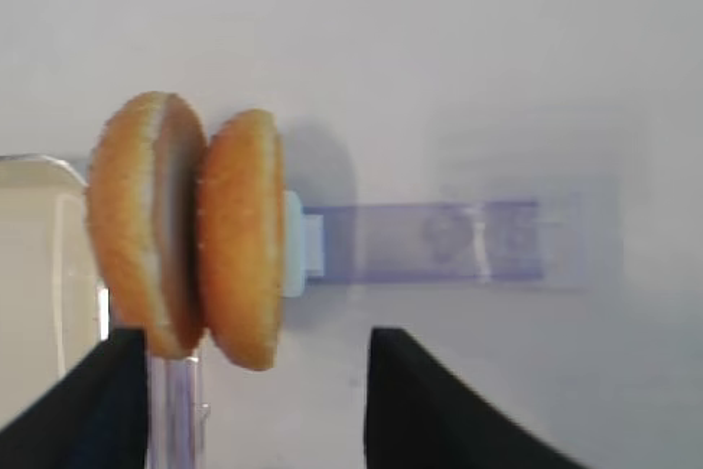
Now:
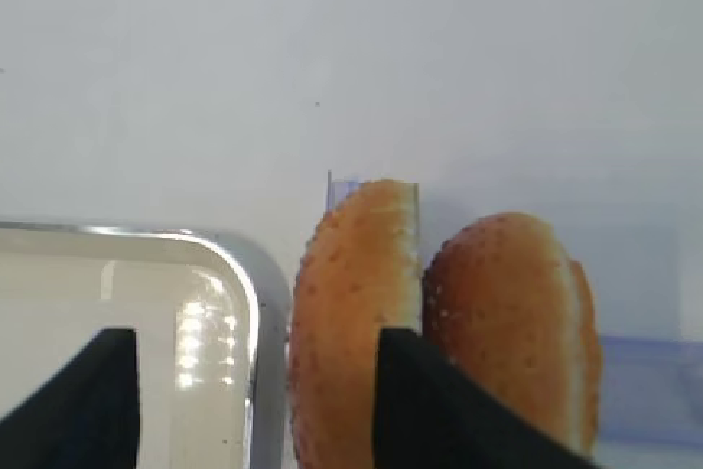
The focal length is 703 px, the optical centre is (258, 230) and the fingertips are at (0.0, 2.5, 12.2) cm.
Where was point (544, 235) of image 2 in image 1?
[260, 120]
